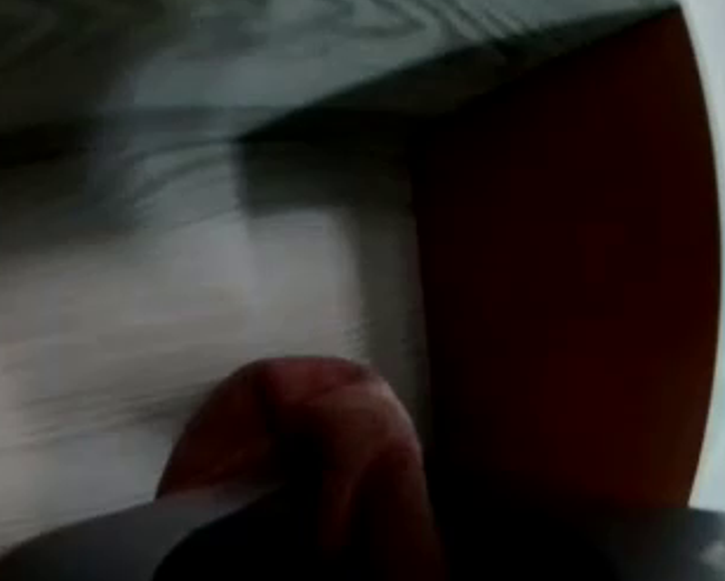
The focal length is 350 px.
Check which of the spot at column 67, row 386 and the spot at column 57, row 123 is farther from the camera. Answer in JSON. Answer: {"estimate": "spot at column 67, row 386"}
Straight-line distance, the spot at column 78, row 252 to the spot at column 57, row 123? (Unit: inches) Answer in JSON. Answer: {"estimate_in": 2.0}
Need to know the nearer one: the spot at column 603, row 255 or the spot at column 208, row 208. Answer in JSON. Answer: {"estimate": "spot at column 603, row 255"}
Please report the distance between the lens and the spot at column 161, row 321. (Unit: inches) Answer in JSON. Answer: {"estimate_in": 5.3}
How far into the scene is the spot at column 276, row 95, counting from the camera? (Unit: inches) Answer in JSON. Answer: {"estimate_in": 4.2}
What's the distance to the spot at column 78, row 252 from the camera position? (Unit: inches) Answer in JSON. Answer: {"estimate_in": 4.6}
